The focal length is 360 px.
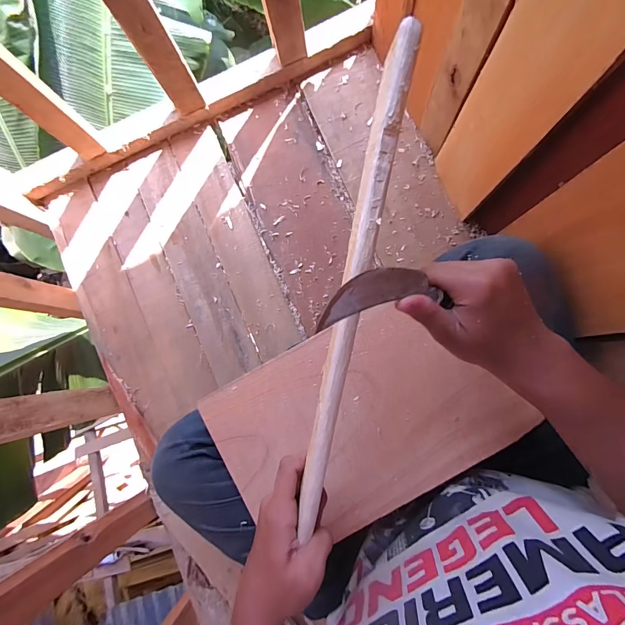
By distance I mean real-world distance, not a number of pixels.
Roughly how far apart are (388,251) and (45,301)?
23.58 inches

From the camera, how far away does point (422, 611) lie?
28.0cm

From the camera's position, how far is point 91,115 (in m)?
1.251

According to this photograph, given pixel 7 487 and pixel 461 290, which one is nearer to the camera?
pixel 461 290

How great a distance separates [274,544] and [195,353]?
438mm

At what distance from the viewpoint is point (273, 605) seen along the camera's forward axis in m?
0.284

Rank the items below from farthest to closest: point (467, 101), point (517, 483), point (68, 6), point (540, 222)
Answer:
point (68, 6) > point (467, 101) > point (540, 222) > point (517, 483)

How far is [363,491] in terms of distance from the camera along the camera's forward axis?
0.398 meters

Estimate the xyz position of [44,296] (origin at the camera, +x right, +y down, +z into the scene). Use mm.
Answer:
(-461, -27, 612)

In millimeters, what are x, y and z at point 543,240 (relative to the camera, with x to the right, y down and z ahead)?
(279, -86, 454)

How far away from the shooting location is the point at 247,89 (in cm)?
68.6

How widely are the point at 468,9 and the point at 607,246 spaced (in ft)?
0.978

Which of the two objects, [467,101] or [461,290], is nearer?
[461,290]

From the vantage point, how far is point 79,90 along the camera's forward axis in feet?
4.015

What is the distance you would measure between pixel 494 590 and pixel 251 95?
785mm

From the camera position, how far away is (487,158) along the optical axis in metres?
0.494

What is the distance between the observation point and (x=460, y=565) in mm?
304

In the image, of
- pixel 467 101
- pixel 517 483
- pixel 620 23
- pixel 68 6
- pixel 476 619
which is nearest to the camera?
pixel 476 619

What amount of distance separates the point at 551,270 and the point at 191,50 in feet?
4.345

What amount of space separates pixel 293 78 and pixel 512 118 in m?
0.440

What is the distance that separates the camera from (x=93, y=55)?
1.188 meters

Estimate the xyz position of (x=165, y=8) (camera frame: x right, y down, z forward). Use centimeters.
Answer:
(-45.3, -92.9, 112.3)
